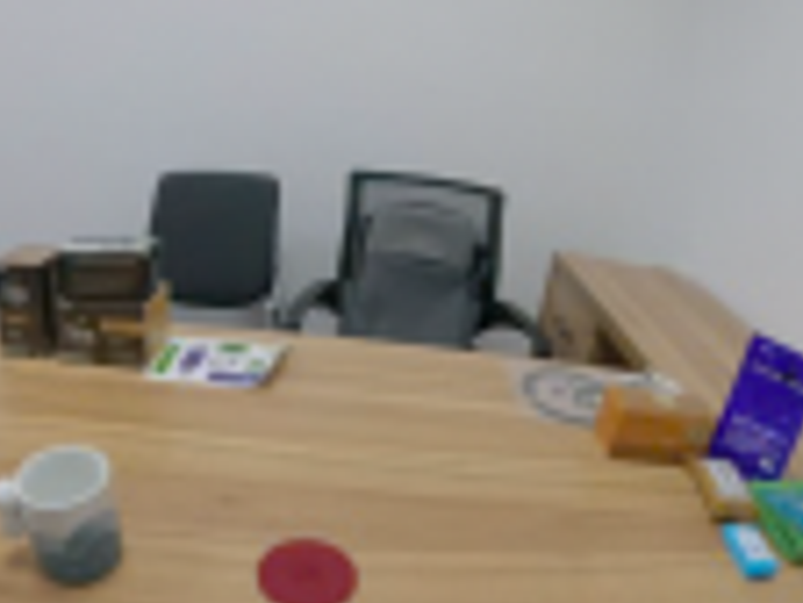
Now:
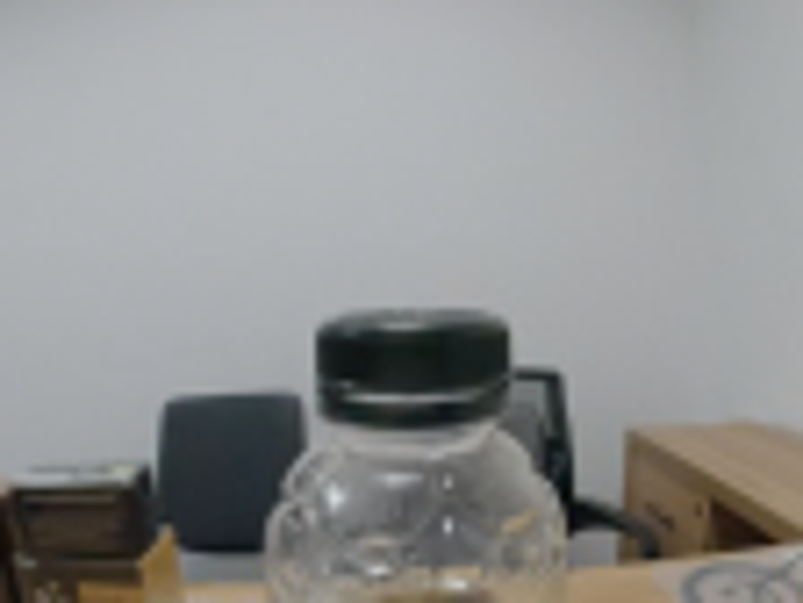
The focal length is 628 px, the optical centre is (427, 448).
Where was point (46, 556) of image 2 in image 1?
[79, 300]
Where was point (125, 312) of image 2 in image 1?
[134, 93]
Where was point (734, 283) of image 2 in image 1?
[687, 149]
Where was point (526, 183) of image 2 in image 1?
[513, 24]
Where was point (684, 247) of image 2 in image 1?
[650, 107]
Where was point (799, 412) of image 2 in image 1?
[713, 274]
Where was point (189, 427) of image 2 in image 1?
[180, 195]
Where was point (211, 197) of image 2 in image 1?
[224, 1]
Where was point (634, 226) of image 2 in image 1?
[606, 79]
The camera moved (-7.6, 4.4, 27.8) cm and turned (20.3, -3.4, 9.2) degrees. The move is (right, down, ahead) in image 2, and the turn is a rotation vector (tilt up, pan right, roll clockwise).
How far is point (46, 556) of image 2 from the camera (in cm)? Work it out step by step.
Match in image 1: (79, 300)
Lens distortion: too large to triangulate
Depth by eye ≈ 51.1 cm
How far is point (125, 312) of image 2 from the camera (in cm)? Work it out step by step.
Match in image 1: (134, 93)
Lens distortion: too large to triangulate
Depth by eye ≈ 159.2 cm
